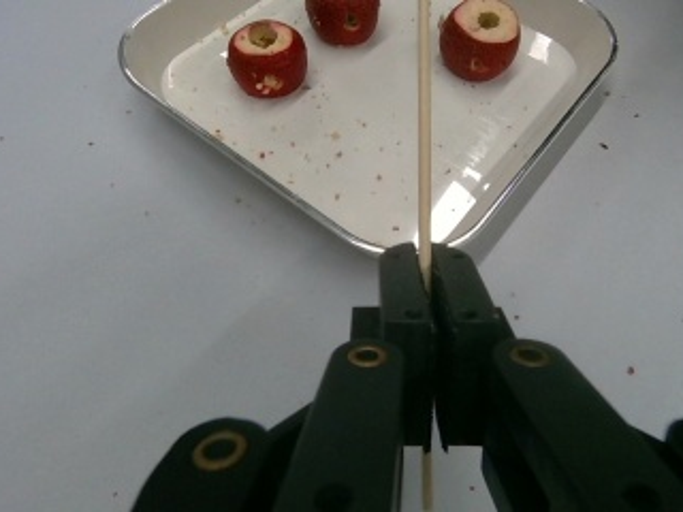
Input: Need the camera-distance difference: the spot at 116,133 minus the spot at 500,318.
Output: 101 millimeters.
Input: Find the depth of the tray at 348,150.
Output: 169 millimeters.
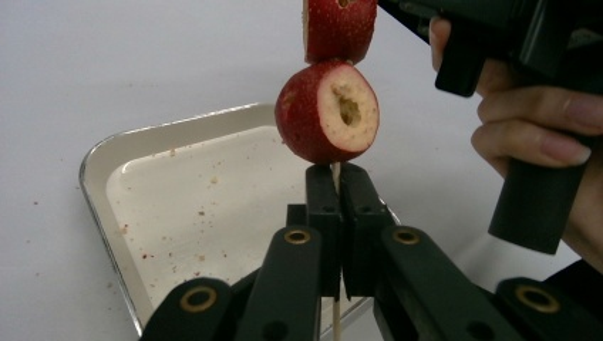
Input: Need the camera-distance difference: the spot at 505,176 minus the cored red fruit at 327,111.
Output: 55 millimeters.
Input: Find the depth of the tray at 185,206.
Output: 178 millimeters.
